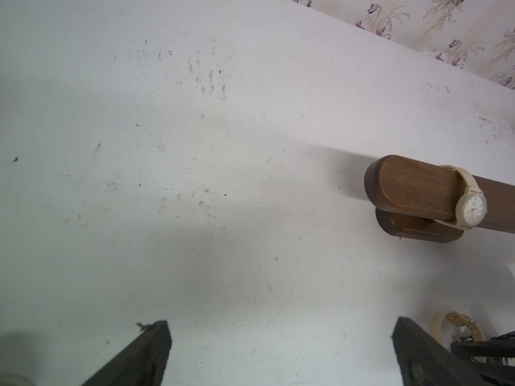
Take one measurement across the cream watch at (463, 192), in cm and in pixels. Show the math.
Actual size ≈ 5.6 cm
Opposite edges: (459, 229), (467, 171)
Apparent size = √((467 − 459)² + (229 − 171)²) = 59 px
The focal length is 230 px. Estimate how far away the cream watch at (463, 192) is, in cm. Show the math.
Depth = focal length × actual size ÷ apparent size = 230 × 5.6 ÷ 59 = 21.8 cm
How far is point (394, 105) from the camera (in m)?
0.404
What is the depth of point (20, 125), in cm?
20.7
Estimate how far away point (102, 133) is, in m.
0.228
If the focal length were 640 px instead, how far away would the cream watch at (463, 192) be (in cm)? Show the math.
Depth = focal length × actual size ÷ apparent size = 640 × 5.6 ÷ 59 = 60.7 cm
